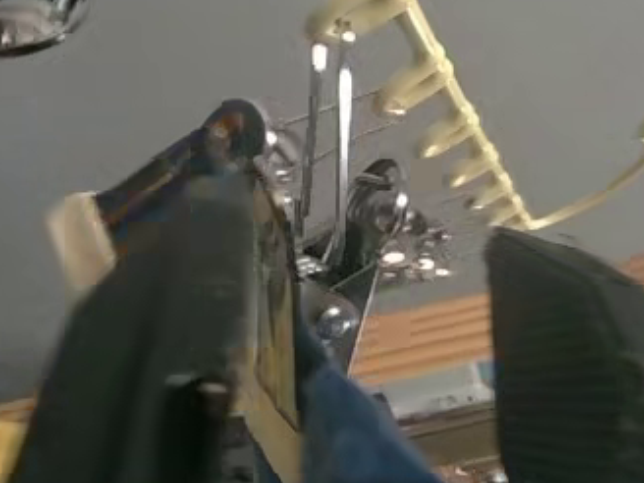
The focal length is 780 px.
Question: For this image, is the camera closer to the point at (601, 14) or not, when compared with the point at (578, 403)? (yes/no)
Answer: no

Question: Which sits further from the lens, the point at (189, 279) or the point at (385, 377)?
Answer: point at (385, 377)

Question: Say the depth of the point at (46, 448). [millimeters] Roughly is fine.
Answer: 61

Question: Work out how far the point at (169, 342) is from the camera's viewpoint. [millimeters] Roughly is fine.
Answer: 70

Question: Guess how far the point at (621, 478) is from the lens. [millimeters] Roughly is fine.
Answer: 67

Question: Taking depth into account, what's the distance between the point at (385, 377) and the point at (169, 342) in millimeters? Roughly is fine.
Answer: 518

